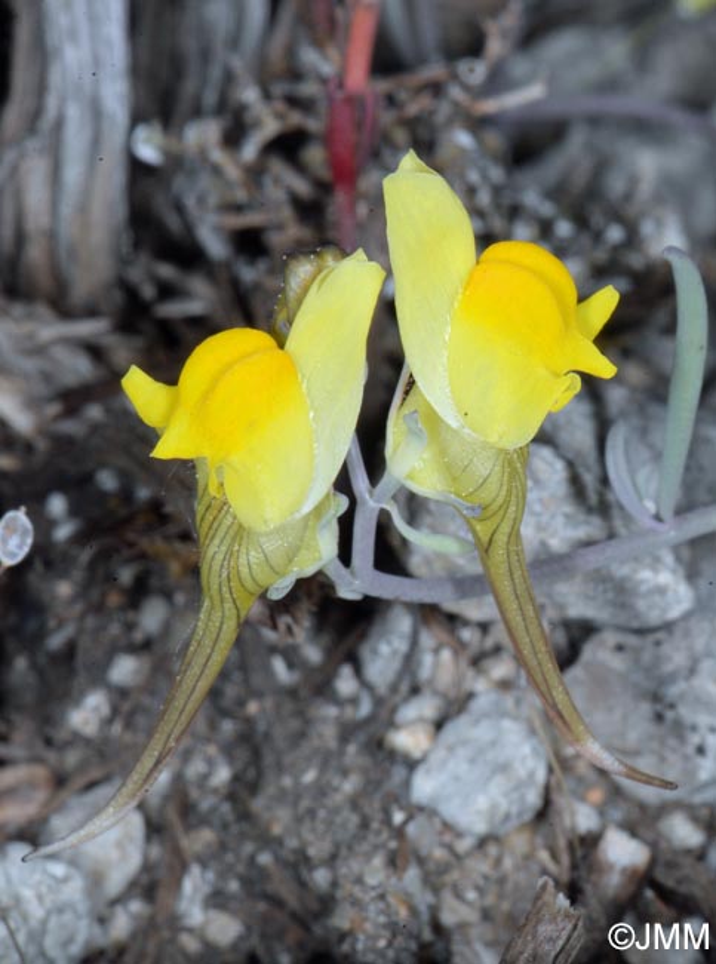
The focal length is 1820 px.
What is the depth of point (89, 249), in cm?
13.0
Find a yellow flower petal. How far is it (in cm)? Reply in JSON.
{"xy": [429, 270], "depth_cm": 8.6}
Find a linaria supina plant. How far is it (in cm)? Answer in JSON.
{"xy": [433, 436], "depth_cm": 8.9}
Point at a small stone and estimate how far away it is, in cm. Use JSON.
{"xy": [484, 770], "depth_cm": 10.4}
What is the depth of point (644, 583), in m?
0.106
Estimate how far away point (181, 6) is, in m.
0.135
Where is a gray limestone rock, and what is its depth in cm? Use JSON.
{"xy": [561, 534], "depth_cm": 10.6}
